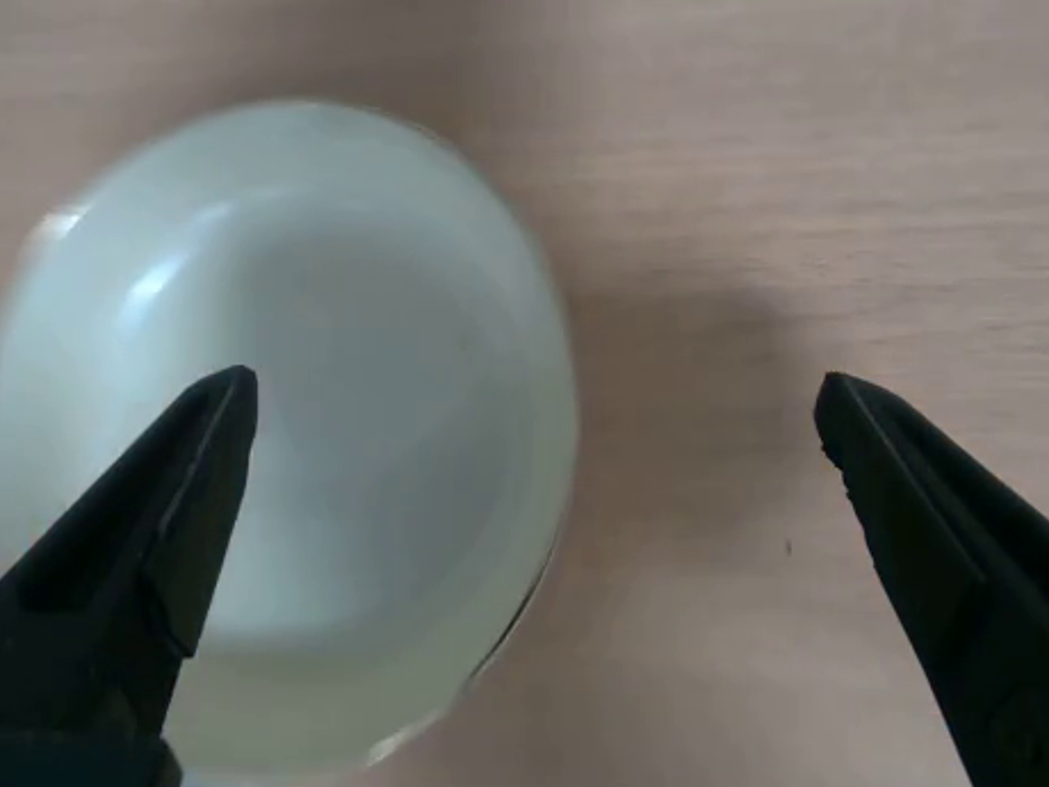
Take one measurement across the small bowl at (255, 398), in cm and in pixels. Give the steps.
True size ≈ 14.1 cm
Endpoints: (63, 208), (500, 641)
Apparent size = √((500 − 63)² + (641 − 208)²) = 615 px
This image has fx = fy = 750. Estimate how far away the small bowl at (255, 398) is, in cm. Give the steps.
Distance from the camera = focal length × true size ÷ apparent size = 750 × 14.1 ÷ 615 = 17.2 cm
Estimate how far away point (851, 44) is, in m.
0.159
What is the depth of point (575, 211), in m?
0.168
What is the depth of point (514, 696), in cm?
15.3
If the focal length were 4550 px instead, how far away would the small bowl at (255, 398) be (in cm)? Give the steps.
Distance from the camera = focal length × true size ÷ apparent size = 4550 × 14.1 ÷ 615 = 104.3 cm
